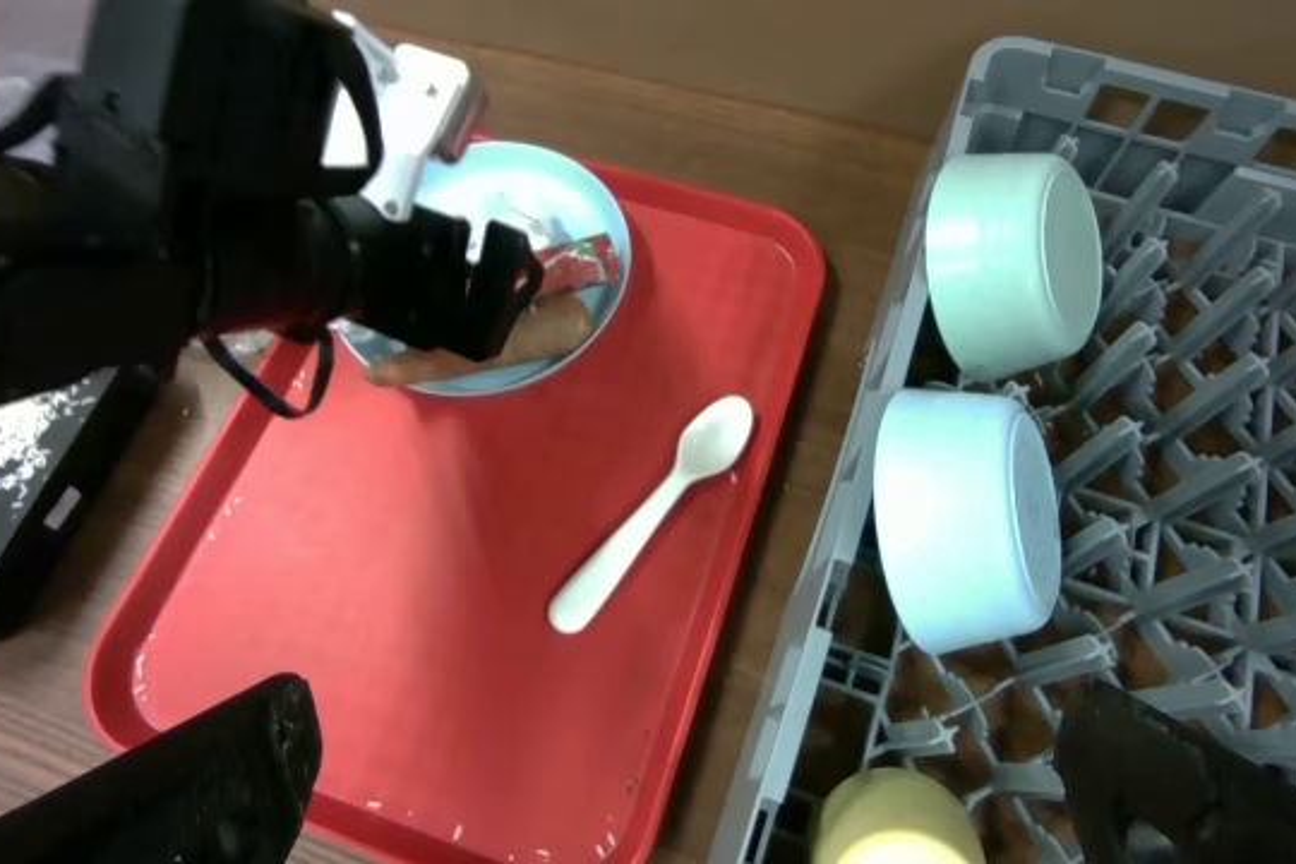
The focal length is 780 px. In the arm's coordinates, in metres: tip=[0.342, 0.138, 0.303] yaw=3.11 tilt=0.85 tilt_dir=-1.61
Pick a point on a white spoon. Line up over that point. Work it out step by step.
White spoon: at (714, 440)
Going straight down, the gripper lands at: (681, 763)
Offset right in the image: about 0.015 m
Offset up in the image: about 0.166 m
Image right, in the arm's axes = (cos(yaw), sin(yaw)) = (cos(3.11), sin(3.11)) = (-1.000, 0.032)
Image up, in the arm's axes = (-sin(yaw), cos(yaw)) = (-0.032, -1.000)
Move = offset right * image right + offset up * image up = 0.015 * (-1.000, 0.032) + 0.166 * (-0.032, -1.000) = (-0.020, -0.166) m
New position = tip + move = (0.342, 0.138) + (-0.020, -0.166) = (0.322, -0.028) m
Length of the move = sqrt((-0.020)^2 + (-0.166)^2) = 0.167 m
Already lined up (within 0.02 m)? 0.167 >= 0.02, so no
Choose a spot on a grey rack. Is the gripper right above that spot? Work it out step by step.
Grey rack: at (1189, 579)
Going straight down, the gripper lands at: (681, 763)
Offset right in the image: about 0.242 m
Offset up in the image: about 0.082 m
Image right, in the arm's axes = (cos(yaw), sin(yaw)) = (cos(3.11), sin(3.11)) = (-1.000, 0.032)
Image up, in the arm's axes = (-sin(yaw), cos(yaw)) = (-0.032, -1.000)
Move = offset right * image right + offset up * image up = 0.242 * (-1.000, 0.032) + 0.082 * (-0.032, -1.000) = (-0.245, -0.074) m
New position = tip + move = (0.342, 0.138) + (-0.245, -0.074) = (0.097, 0.064) m
Length of the move = sqrt((-0.245)^2 + (-0.074)^2) = 0.256 m
Lined up (within 0.02 m)? 0.256 >= 0.02, so no
